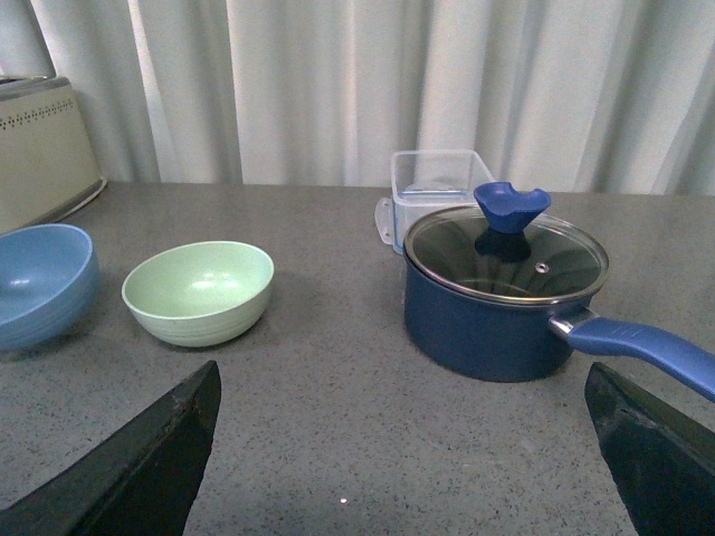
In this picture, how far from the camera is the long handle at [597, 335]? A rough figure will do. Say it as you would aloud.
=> twenty-nine centimetres
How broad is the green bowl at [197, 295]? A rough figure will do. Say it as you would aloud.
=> twelve centimetres
